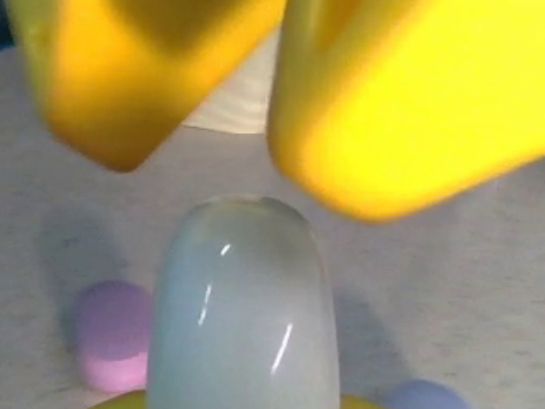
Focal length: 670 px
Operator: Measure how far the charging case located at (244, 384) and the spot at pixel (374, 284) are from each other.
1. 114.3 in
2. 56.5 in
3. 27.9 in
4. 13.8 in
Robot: 4
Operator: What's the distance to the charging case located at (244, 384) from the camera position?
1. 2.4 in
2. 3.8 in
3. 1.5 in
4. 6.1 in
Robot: 1
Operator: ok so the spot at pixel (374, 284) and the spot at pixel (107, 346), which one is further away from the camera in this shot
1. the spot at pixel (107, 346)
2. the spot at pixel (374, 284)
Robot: 2
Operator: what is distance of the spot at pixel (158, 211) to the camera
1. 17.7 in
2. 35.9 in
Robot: 1
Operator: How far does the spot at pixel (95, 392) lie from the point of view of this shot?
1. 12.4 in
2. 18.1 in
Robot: 1
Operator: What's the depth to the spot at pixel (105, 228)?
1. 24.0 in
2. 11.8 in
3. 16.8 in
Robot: 3
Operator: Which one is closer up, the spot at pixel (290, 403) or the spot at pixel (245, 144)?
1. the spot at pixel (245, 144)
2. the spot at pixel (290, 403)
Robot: 2
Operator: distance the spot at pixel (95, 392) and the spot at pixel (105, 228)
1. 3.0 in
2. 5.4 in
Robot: 2
